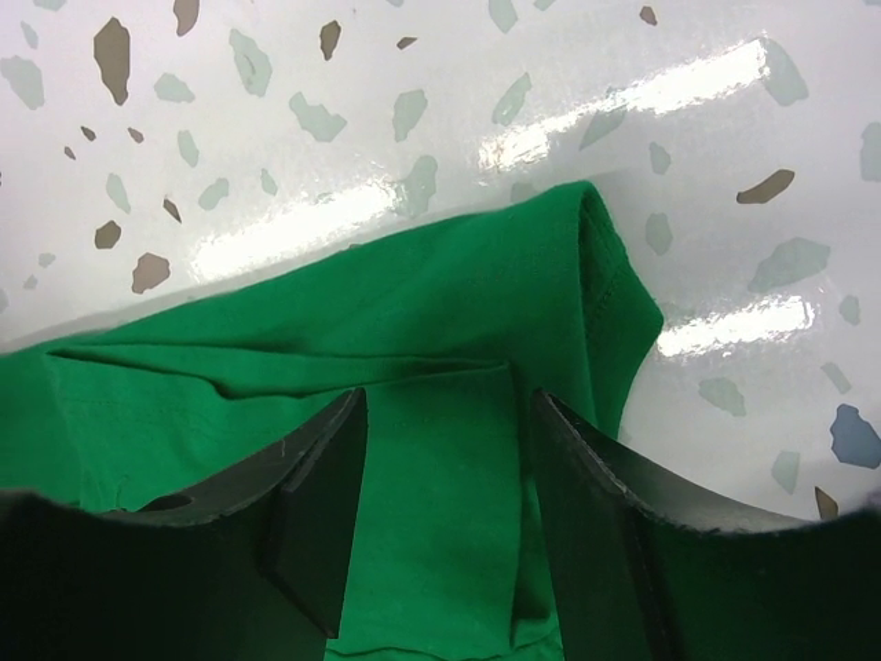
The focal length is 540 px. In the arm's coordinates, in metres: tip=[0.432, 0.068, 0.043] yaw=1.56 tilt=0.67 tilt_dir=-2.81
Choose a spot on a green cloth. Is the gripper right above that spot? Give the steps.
Green cloth: at (465, 313)
Spot straight below the gripper: (453, 395)
Offset right in the picture ≈ 0.004 m
Offset up in the picture ≈ 0.025 m
Picture right, in the arm's axes = (cos(yaw), sin(yaw)) = (cos(1.56), sin(1.56)) = (0.011, 1.000)
Picture up, in the arm's axes = (-sin(yaw), cos(yaw)) = (-1.000, 0.011)
Move = offset right × picture right + offset up × picture up = 0.004 × (0.011, 1.000) + 0.025 × (-1.000, 0.011) = (-0.025, 0.004) m
Goal = tip + move = (0.432, 0.068) + (-0.025, 0.004) = (0.407, 0.072) m
Length of the move = √((-0.025)² + 0.004²) = 0.025 m
Lined up (within 0.02 m)? 0.025 ≥ 0.02, so no
